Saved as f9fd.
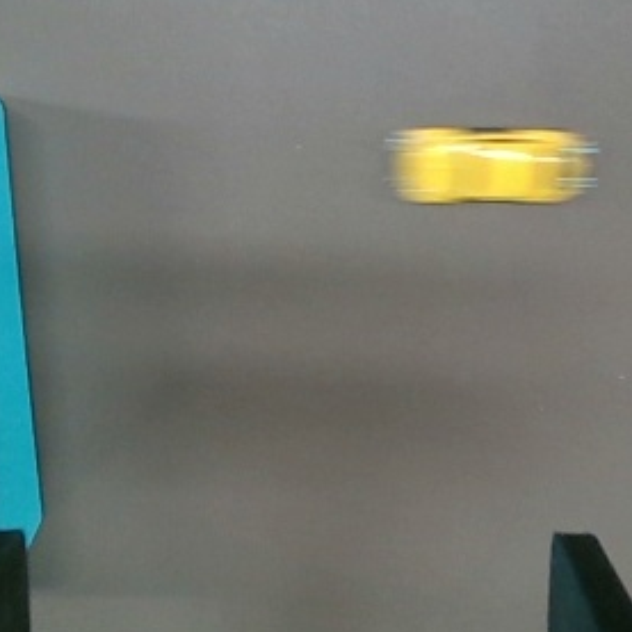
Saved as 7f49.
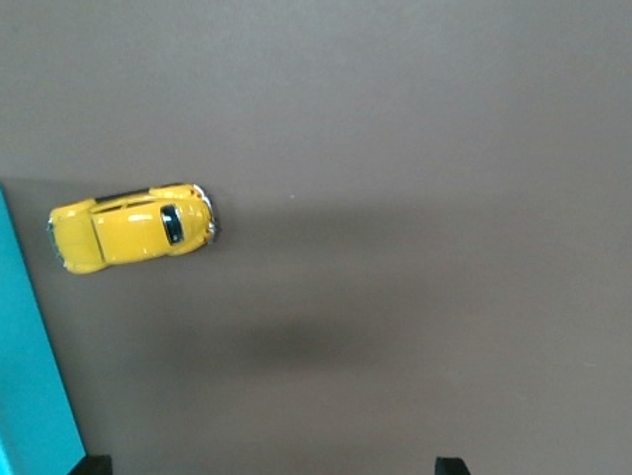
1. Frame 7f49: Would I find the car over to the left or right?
left
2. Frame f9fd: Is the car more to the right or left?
right
